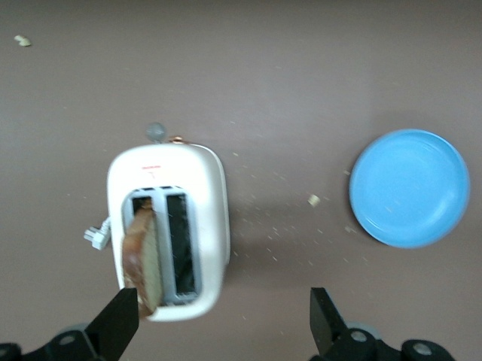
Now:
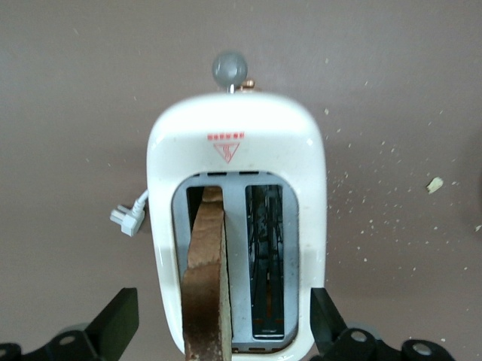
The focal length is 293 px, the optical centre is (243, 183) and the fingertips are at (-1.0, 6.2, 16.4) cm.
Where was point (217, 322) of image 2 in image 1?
[139, 256]
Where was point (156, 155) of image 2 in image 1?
[112, 179]
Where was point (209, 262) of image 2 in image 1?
[139, 231]
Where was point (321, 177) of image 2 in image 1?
[209, 188]
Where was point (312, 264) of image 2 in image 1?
[207, 241]
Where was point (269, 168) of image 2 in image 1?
[178, 184]
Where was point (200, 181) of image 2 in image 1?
[139, 194]
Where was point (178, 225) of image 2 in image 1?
[126, 221]
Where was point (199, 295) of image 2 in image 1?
[131, 244]
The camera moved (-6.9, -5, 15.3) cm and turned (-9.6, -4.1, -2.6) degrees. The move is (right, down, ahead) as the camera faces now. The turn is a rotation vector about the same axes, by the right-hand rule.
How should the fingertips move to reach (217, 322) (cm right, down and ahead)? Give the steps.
Same point in image 1: (139, 256)
Lens distortion: small
Corrected for the turn = (139, 256) rotated by (9.6, 4.1, 2.6) degrees = (162, 200)
Shift in y = 200 - 322 = -122 px
Pixels from centre = 200 - 183 = 17 px
Depth = (focal length · move down - pixels from centre · move ahead) / shift = (293 · (-5) - 17 · 15.3) / (-122) = (-1465 - 260.1) / (-122) = -1725.1 / (-122) = 14.1 cm
Right of the camera = (x - centre x) · depth / focal length = (217 - 243) · 14.1 / 293 = -1.3 cm
Down from the camera = (y - centre y) · depth / focal length = (322 - 183) · 14.1 / 293 = 6.7 cm
From the fingertips = (right, down, depth) - fingertips = (-1.3, 6.7, 14.1) - (-1.0, 6.2, 16.4) = (-0.3, 0.5, -2.3) cm
Between the fingers? yes
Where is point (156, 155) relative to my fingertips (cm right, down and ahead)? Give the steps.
Same point in image 1: (112, 179)
Lens distortion: small
Corrected for the turn = (112, 179) rotated by (9.6, 4.1, 2.6) degrees = (136, 125)
Shift in y = 125 - 155 = -30 px
Pixels from centre = 125 - 183 = -58 px
Depth = (focal length · move down - pixels from centre · move ahead) / shift = (293 · (-5) - (-58) · 15.3) / (-30) = (-1465 - (-887.4)) / (-30) = -577.6 / (-30) = 19.3 cm
Right of the camera = (x - centre x) · depth / focal length = (156 - 243) · 19.3 / 293 = -5.7 cm
Down from the camera = (y - centre y) · depth / focal length = (155 - 183) · 19.3 / 293 = -1.8 cm
From the fingertips = (right, down, depth) - fingertips = (-5.7, -1.8, 19.3) - (-1.0, 6.2, 16.4) = (-4.7, -8.0, 2.9) cm
Between the fingers? no
